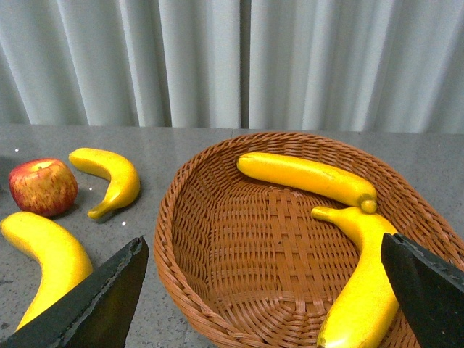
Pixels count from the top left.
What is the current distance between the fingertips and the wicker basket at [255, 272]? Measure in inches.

7.3 inches.

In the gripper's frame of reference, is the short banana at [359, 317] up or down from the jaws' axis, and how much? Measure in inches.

4.1 inches down.

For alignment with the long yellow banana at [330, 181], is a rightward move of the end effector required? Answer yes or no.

Yes.

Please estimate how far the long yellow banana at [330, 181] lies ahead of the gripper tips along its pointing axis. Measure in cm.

21.8 centimeters.

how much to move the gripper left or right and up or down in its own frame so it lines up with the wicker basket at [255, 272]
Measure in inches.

0.5 inches to the right, 5.7 inches down.

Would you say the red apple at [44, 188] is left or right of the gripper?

Left.

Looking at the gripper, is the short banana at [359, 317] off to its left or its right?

Right.

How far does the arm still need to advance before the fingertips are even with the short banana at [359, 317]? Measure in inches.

1.6 inches.

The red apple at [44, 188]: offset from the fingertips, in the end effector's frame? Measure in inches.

9.1 inches to the left, 4.4 inches down, 8.2 inches forward.

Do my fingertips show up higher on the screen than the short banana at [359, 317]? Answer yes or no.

Yes.

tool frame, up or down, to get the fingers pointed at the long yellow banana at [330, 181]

Down.

